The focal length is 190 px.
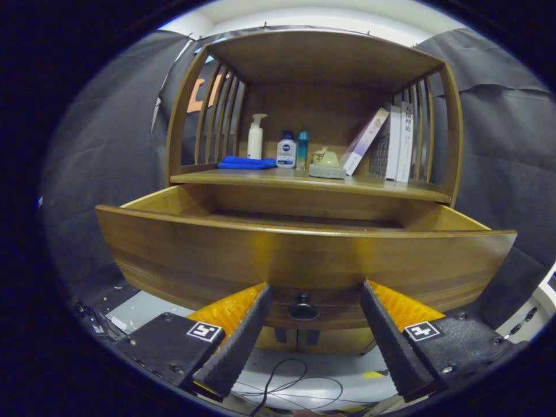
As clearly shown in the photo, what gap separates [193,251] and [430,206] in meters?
0.39

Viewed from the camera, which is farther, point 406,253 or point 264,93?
point 264,93

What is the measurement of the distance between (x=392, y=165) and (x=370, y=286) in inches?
16.57

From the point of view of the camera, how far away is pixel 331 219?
1.421 feet

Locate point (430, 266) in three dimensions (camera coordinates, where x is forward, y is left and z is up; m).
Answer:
(0.120, -0.131, -0.059)

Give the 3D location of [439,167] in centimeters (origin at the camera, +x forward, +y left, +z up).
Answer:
(70.7, -82.9, 26.8)

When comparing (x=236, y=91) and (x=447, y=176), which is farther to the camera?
(x=236, y=91)

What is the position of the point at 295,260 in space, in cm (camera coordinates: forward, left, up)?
(13.6, -1.2, -4.5)

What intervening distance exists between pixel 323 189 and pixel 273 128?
1.406 ft

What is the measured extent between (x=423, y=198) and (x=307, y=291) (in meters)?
0.27

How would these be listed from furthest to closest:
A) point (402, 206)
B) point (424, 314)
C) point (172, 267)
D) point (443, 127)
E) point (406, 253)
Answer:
point (443, 127)
point (402, 206)
point (172, 267)
point (406, 253)
point (424, 314)

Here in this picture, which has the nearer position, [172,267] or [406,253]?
[406,253]

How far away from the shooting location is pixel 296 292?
14.6 cm

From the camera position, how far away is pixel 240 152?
641 mm

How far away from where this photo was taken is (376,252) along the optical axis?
12.4cm

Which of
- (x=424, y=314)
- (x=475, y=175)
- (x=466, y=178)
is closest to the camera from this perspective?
(x=424, y=314)

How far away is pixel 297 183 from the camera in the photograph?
11.39 inches

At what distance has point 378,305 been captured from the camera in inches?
3.64

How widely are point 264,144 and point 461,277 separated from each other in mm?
652

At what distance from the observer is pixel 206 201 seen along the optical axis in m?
0.43

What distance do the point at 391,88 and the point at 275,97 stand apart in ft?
1.28

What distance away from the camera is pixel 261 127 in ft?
1.97

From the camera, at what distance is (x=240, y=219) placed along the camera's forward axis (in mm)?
426
